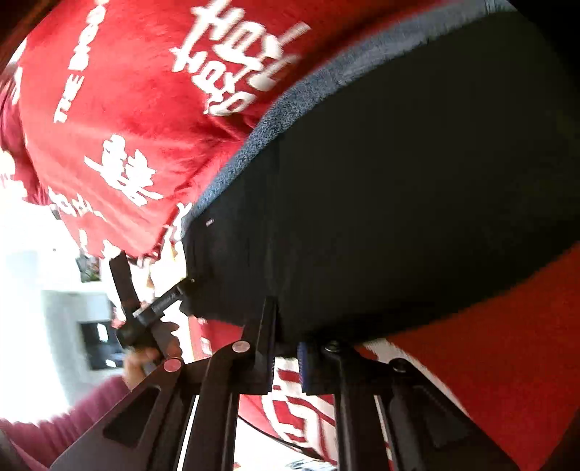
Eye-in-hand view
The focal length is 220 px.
Give me the range from the camera to point (214,144).
(A) 14.6 cm (B) 31.3 cm
Answer: B
Camera-to-point (437,263) range?
(A) 15.8 cm (B) 9.5 cm
Answer: B
Which one is closer up, point (178,181) or point (250,107)?
(A) point (250,107) (B) point (178,181)
Answer: A
Estimate the true distance between point (178,181) and point (101,219).
(A) 56.0 cm (B) 87.8 cm
Answer: A
what depth is point (153,125) at
(A) 26.5 cm (B) 13.1 cm
Answer: A
which is deeper point (101,219) or point (128,175)
(A) point (128,175) (B) point (101,219)
Answer: B
